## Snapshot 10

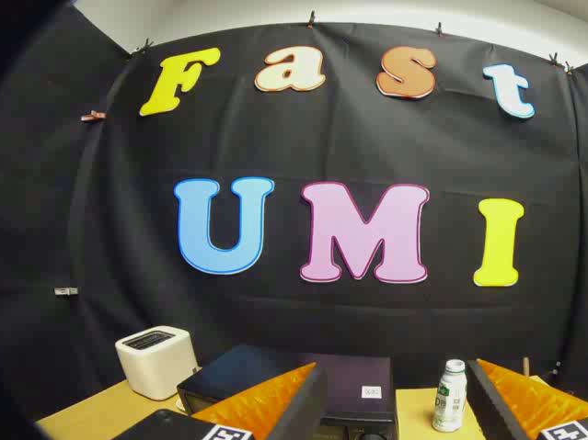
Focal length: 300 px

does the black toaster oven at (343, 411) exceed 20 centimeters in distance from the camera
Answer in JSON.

{"value": true}

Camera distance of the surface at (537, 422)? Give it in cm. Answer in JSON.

{"value_cm": 5}

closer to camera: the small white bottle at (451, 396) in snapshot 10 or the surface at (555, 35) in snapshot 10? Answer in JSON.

{"value": "small white bottle at (451, 396) in snapshot 10"}

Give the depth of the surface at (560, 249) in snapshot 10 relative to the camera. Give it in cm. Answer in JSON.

{"value_cm": 69}

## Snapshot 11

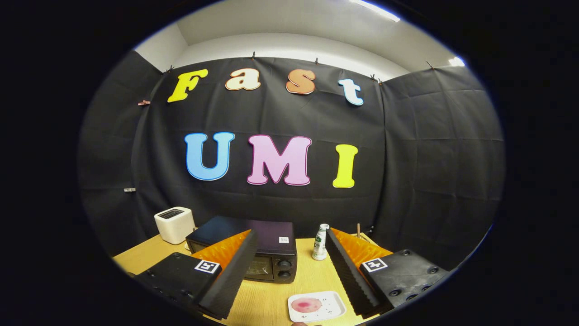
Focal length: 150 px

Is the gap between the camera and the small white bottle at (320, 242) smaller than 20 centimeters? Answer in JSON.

{"value": false}

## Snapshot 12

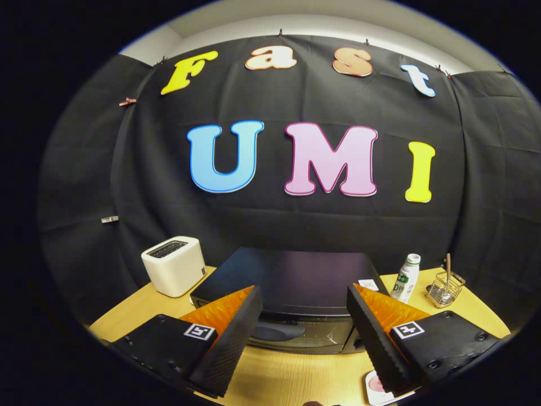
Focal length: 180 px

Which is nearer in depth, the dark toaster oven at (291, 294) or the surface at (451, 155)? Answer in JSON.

{"value": "dark toaster oven at (291, 294)"}

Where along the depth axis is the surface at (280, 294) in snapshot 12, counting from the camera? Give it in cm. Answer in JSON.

{"value_cm": 25}

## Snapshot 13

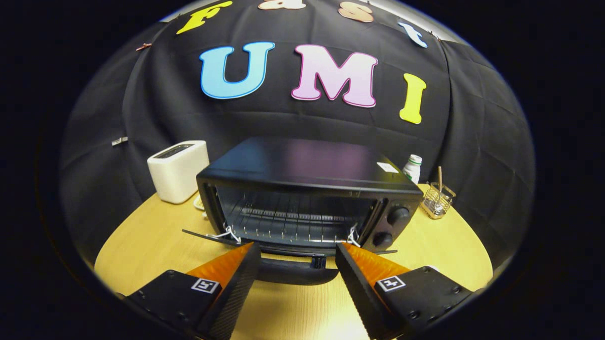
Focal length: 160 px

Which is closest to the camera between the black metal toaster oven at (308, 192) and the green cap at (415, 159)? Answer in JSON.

{"value": "black metal toaster oven"}

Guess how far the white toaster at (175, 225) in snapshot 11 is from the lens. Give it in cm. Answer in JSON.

{"value_cm": 45}

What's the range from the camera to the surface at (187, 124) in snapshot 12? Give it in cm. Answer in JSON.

{"value_cm": 69}

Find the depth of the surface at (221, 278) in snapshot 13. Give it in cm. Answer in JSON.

{"value_cm": 7}

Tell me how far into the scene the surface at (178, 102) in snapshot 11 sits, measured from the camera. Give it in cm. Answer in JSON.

{"value_cm": 70}

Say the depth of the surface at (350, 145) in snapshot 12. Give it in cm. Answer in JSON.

{"value_cm": 63}

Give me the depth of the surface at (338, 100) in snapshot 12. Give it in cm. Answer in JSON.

{"value_cm": 61}

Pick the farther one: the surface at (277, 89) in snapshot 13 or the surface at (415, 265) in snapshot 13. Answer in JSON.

{"value": "surface at (277, 89) in snapshot 13"}

